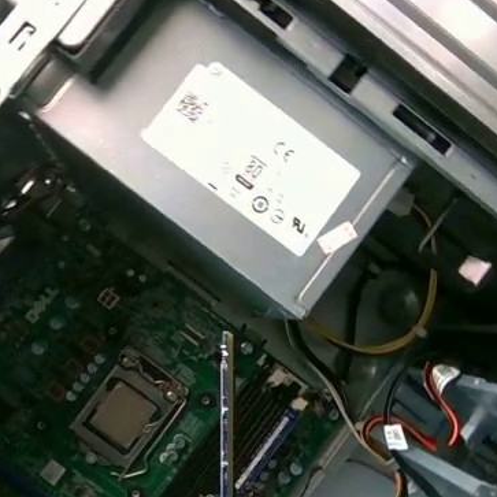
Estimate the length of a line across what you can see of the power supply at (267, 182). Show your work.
Actual size ~ 11.7 cm
Edge pixels: (118, 64), (352, 250)
Size in the image = sqrt((352 - 118)**2 + (250 - 64)**2) = 299 px
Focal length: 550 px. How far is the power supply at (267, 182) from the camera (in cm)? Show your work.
Distance from the camera = focal length * actual size / size in the image = 550 * 11.7 / 299 = 21.5 cm
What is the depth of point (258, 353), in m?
0.36
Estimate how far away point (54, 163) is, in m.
0.30
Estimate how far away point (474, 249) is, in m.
0.22
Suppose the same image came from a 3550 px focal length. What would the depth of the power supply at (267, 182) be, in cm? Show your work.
Distance from the camera = focal length * actual size / size in the image = 3550 * 11.7 / 299 = 138.9 cm
